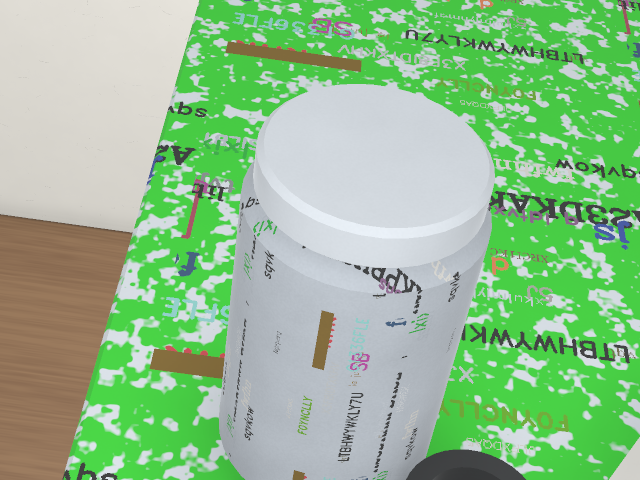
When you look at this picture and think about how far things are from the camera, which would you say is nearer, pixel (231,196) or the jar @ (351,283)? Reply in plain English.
The jar @ (351,283) is closer.
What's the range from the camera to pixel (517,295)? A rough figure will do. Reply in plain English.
Pixel (517,295) sits about 50 centimeters away.
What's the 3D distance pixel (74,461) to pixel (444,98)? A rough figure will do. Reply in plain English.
Looks like 28 centimeters.
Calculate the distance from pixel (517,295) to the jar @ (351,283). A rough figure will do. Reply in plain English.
18 centimeters
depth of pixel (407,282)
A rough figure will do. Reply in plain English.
Depth: 33 centimeters.
